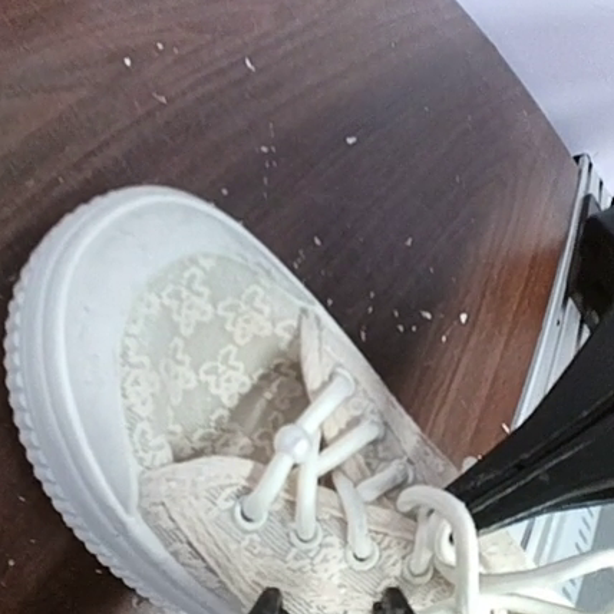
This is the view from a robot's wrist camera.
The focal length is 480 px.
Query: Facing the camera, which way do I nudge the shoe at [201, 373] so it gets nearer the sole at [30, 375], my right or left?
Result: right
Query: Poking the shoe at [201, 373] so it drifts away from the sole at [30, 375]: right or left side, as the camera sees it?
Result: left
